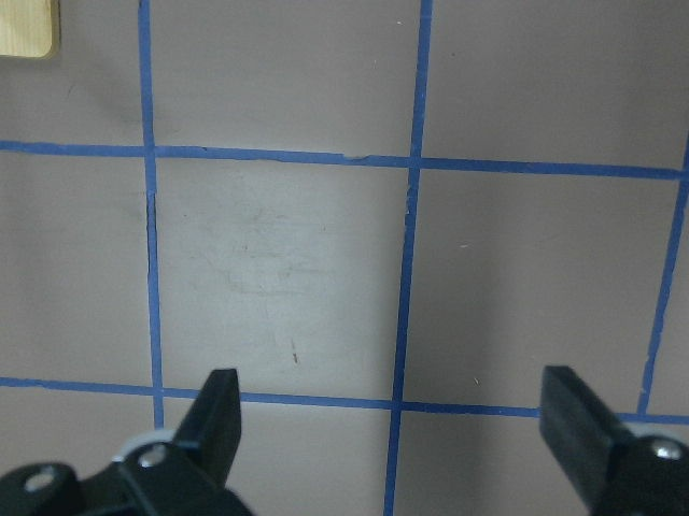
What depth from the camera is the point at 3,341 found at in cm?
49.8

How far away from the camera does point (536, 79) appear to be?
43.2 centimetres

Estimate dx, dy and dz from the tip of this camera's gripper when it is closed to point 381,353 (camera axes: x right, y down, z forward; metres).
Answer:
(0.016, 0.055, 0.330)

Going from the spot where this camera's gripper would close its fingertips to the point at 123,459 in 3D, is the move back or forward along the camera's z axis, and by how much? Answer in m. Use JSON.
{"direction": "back", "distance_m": 0.060}

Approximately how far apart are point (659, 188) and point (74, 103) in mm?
527

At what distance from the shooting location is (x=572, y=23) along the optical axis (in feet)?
1.381

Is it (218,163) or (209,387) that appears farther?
(218,163)

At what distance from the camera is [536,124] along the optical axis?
0.439 meters

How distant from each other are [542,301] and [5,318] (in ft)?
1.705

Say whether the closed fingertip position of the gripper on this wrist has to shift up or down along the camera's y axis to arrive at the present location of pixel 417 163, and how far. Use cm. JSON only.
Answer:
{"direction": "up", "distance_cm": 12.1}

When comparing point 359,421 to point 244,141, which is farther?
point 359,421

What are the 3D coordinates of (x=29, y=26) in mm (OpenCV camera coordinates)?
(-276, -197, 427)

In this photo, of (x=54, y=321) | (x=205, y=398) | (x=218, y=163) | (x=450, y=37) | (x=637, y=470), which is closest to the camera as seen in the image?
(x=637, y=470)

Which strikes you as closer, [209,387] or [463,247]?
[209,387]

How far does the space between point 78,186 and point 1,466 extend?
1.040 ft

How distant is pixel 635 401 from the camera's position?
491mm

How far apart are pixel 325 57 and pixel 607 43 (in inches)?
9.40

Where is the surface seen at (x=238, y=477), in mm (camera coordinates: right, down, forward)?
(-119, 230, 523)

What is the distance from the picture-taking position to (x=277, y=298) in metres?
0.481

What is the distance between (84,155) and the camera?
457mm

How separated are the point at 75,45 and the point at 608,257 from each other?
0.512 m

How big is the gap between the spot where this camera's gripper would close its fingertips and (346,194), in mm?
314

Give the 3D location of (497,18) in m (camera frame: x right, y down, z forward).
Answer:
(0.121, -0.200, 0.422)

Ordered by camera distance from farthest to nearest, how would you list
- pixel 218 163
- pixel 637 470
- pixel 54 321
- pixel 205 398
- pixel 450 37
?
pixel 54 321 > pixel 218 163 > pixel 450 37 > pixel 205 398 > pixel 637 470

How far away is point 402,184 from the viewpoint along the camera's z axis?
1.489 ft

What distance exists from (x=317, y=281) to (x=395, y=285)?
7.4 centimetres

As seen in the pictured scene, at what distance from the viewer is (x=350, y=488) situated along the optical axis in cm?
52.1
